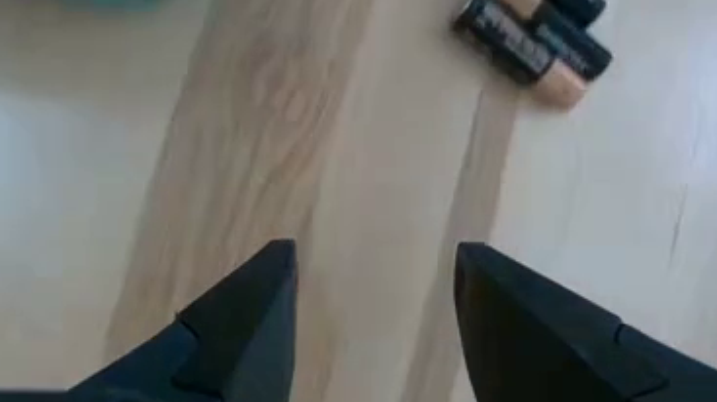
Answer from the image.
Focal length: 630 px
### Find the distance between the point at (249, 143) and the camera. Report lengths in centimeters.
17.7 cm.

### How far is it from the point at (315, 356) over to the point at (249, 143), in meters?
0.063 m.

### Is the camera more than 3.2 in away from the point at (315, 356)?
Yes.

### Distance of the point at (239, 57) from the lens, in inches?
7.0 in.

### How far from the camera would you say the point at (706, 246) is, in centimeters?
23.4 cm.

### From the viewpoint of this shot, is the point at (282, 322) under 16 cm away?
Yes.

